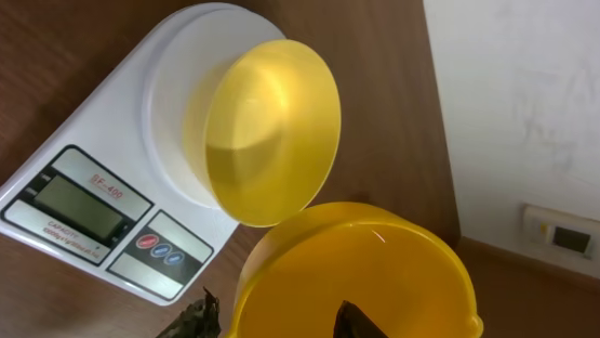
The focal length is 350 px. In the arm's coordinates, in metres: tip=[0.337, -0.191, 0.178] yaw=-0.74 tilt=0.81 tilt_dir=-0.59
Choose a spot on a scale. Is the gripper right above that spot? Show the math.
Scale: pixel (104, 202)
Spot straight below the gripper: (71, 183)
Gap right in the image ≈ 0.016 m
Gap up in the image ≈ -0.016 m
Image right, in the arm's axes = (cos(yaw), sin(yaw)) = (cos(-0.74), sin(-0.74)) = (0.738, -0.674)
Image up, in the arm's axes = (-sin(yaw), cos(yaw)) = (0.674, 0.738)
Move = gap right × image right + gap up × image up = 0.016 × (0.738, -0.674) + (-0.016) × (0.674, 0.738) = (0.001, -0.023) m
New position = tip + move = (0.337, -0.191) + (0.001, -0.023) = (0.338, -0.214) m
Length of the move = √(0.001² + (-0.023)²) = 0.023 m
Lined up (within 0.02 m)? 0.023 ≥ 0.02, so no
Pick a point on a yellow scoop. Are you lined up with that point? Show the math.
Yellow scoop: pixel (263, 124)
Spot straight below the gripper: (71, 183)
Gap right in the image ≈ 0.131 m
Gap up in the image ≈ 0.025 m
Image right, in the arm's axes = (cos(yaw), sin(yaw)) = (cos(-0.74), sin(-0.74)) = (0.738, -0.674)
Image up, in the arm's axes = (-sin(yaw), cos(yaw)) = (0.674, 0.738)
Move = gap right × image right + gap up × image up = 0.131 × (0.738, -0.674) + 0.025 × (0.674, 0.738) = (0.114, -0.070) m
New position = tip + move = (0.337, -0.191) + (0.114, -0.070) = (0.451, -0.261) m
Length of the move = √(0.114² + (-0.070)²) = 0.134 m
Lined up (within 0.02 m)? 0.134 ≥ 0.02, so no
